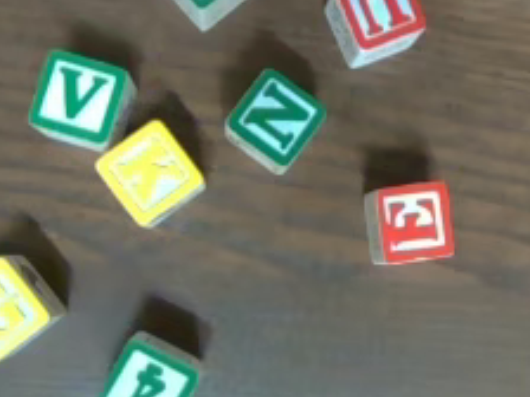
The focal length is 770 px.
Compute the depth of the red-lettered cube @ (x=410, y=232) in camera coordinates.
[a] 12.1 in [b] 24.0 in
a
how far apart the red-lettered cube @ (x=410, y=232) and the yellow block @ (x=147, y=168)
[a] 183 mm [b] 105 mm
b
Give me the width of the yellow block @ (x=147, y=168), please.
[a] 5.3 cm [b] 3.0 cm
b
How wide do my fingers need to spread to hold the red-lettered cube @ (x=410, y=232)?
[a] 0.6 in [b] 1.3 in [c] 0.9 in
b
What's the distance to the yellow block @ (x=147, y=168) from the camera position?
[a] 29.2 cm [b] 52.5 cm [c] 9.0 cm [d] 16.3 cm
a
